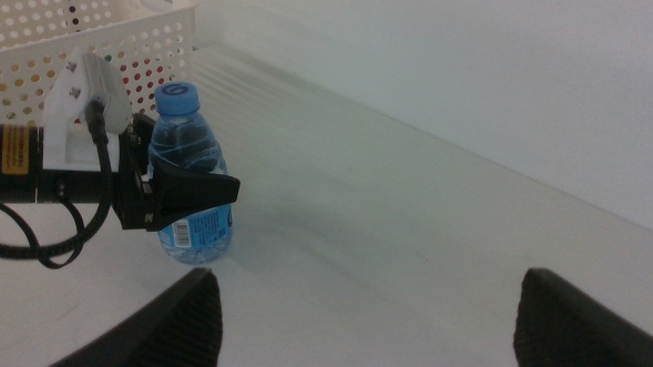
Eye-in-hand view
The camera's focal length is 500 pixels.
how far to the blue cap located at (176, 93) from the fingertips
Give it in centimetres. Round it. 32 cm
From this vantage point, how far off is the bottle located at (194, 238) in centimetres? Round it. 44 cm
